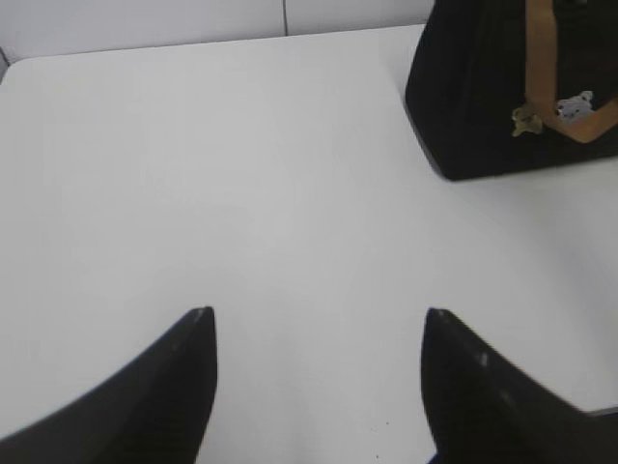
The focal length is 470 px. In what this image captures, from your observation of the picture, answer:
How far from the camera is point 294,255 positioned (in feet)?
1.295

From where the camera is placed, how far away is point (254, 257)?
39.3cm

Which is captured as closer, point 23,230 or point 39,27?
point 23,230

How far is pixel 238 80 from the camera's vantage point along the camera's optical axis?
576 mm

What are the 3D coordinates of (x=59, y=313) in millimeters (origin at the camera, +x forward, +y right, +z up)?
(356, -188, -71)

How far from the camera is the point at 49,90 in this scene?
1.835 ft

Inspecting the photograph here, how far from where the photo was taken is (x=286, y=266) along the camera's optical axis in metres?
0.387

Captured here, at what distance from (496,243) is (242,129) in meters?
0.281

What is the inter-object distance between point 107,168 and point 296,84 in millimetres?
238

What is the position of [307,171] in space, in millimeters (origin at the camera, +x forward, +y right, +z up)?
(465, -4, 46)

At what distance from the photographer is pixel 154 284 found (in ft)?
1.228

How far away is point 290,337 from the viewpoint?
0.343 meters

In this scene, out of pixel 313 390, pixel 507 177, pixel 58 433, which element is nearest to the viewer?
pixel 58 433

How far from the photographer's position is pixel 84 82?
0.571 m

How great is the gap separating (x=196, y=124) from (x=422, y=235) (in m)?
0.272

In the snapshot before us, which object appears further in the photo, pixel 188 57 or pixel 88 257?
pixel 188 57

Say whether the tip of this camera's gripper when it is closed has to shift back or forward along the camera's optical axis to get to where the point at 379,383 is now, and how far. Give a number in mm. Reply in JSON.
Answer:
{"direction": "forward", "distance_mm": 201}

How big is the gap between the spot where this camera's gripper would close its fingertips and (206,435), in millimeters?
216

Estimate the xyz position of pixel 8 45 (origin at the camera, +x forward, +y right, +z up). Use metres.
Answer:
(0.598, -0.380, 0.216)

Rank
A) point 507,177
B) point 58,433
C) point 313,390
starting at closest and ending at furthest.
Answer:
point 58,433 < point 313,390 < point 507,177

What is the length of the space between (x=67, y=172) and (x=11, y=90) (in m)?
0.183

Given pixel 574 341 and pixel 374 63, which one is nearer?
pixel 574 341

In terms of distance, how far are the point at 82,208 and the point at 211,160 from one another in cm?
12.5

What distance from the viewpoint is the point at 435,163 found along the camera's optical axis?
47.4 centimetres

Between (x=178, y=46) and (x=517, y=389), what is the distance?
25.27 inches

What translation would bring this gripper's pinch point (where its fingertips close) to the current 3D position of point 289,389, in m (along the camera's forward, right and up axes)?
(0.198, -0.017, -0.082)

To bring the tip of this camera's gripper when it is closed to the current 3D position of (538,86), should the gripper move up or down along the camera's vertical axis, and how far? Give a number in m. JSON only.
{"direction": "up", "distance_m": 0.141}
